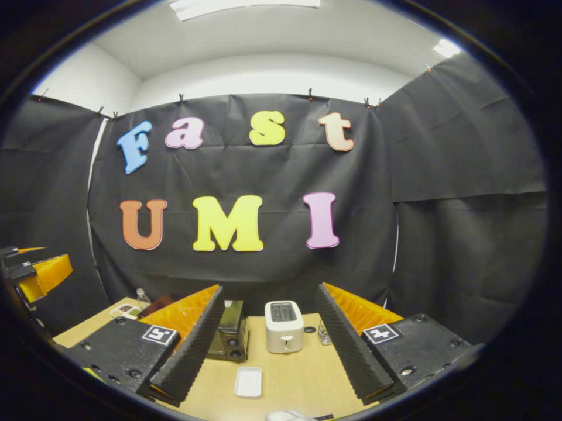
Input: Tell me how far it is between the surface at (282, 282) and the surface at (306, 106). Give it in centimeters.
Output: 112.1 centimeters
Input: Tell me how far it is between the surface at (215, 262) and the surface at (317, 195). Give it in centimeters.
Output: 61.1 centimeters
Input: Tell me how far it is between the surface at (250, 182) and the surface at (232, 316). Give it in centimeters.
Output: 67.4 centimeters
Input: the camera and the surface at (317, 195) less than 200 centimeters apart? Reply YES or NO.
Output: YES
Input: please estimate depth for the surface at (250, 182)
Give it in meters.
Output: 0.898 meters
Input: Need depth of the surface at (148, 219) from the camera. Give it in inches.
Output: 30.2 inches
